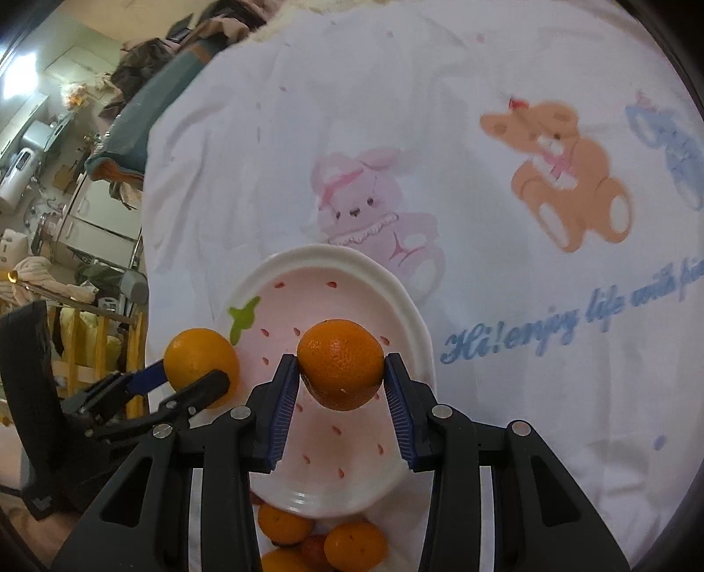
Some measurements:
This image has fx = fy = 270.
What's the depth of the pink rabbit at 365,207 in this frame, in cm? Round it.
20 cm
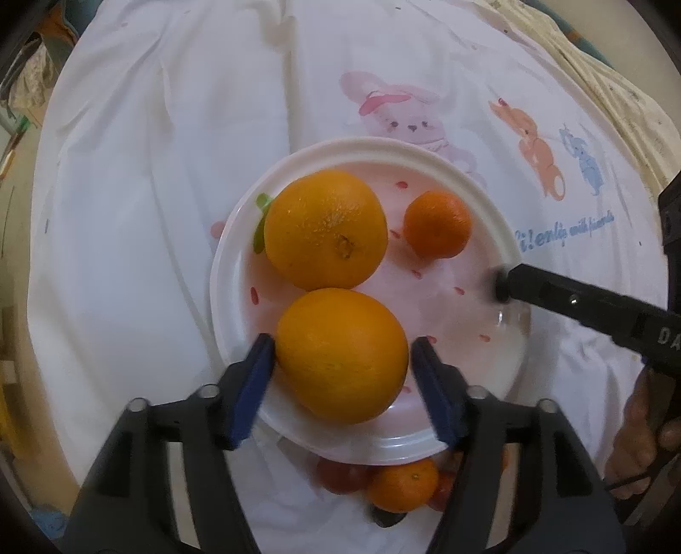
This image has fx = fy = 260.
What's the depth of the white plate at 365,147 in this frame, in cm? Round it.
16 cm
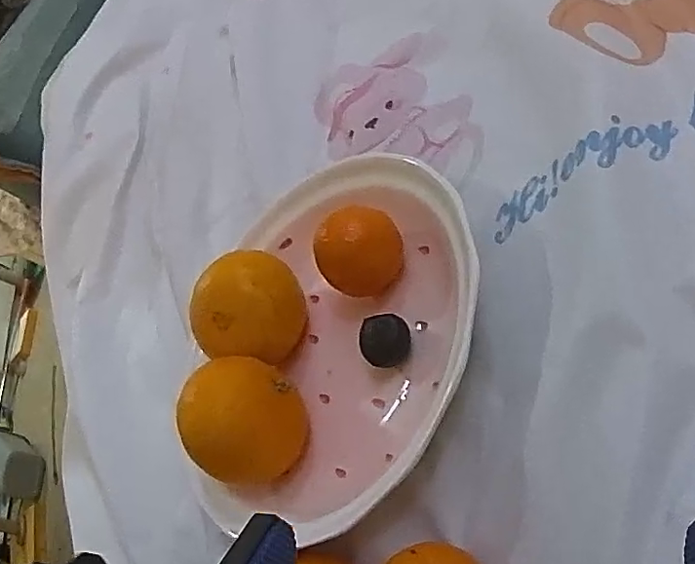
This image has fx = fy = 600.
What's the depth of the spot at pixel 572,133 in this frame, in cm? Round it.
23 cm
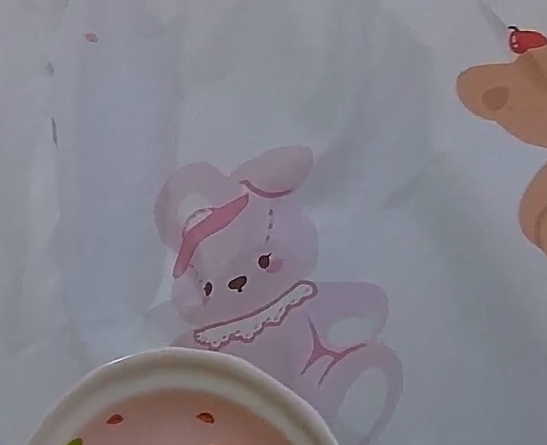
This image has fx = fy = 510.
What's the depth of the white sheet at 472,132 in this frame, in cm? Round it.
19 cm
